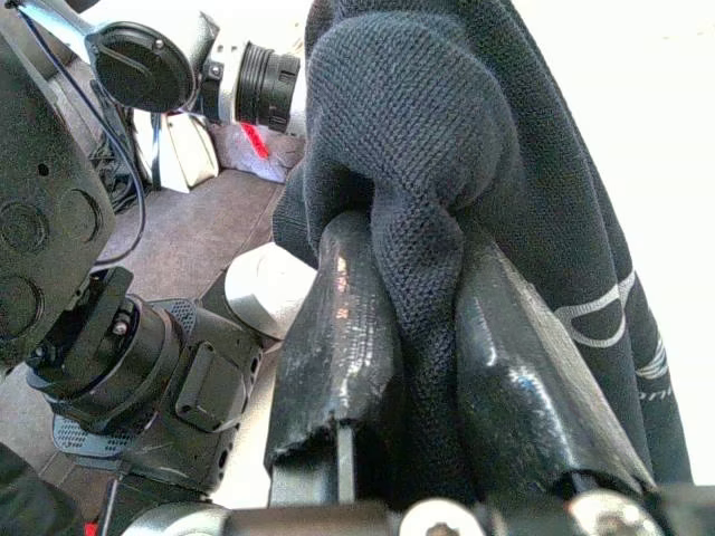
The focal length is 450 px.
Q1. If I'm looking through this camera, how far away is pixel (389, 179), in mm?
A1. 66 millimetres.

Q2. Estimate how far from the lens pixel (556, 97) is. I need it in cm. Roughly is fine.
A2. Looks like 9 centimetres.

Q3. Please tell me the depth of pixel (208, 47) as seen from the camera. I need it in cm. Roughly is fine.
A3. 29 centimetres.

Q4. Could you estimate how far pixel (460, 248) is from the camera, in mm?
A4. Roughly 65 millimetres from the viewpoint.

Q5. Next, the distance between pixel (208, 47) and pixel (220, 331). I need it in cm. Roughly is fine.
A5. Just about 19 centimetres.

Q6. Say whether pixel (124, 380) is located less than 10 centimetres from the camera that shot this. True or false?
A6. false

